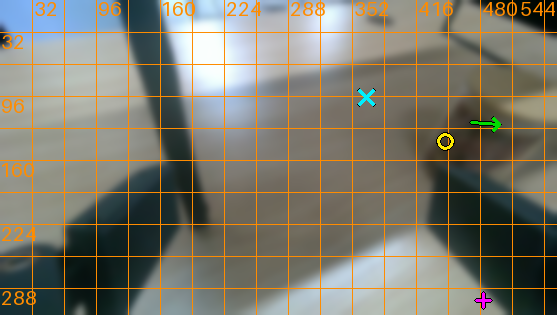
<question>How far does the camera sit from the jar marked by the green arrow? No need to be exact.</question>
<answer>Roughly 184 millimetres.</answer>
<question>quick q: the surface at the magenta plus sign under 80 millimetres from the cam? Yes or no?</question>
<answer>No.</answer>
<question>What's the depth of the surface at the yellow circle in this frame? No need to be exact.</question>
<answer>Roughly 218 millimetres.</answer>
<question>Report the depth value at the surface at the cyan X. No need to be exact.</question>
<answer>Roughly 316 millimetres.</answer>
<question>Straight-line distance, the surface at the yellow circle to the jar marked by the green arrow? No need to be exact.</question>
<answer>Roughly 38 millimetres.</answer>
